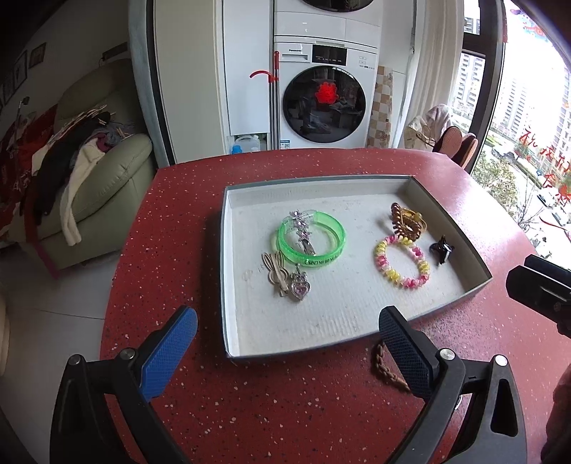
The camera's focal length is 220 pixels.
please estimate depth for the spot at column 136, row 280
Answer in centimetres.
Along the camera's viewing axis, the spot at column 136, row 280 is 21.5 centimetres out.
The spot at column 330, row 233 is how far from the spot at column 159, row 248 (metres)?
The straight-line distance between the spot at column 159, row 248 and the spot at column 330, row 233 is 0.216 metres.
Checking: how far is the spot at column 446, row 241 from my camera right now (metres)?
Relative to the camera, the spot at column 446, row 241 sits at a depth of 0.249 metres.
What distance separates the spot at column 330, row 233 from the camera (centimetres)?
Measured from the camera, the spot at column 330, row 233 is 25.7 centimetres away.
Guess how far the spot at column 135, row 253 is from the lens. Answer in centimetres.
Measured from the camera, the spot at column 135, row 253 is 24.1 centimetres away.
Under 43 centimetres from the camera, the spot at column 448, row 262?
Yes.
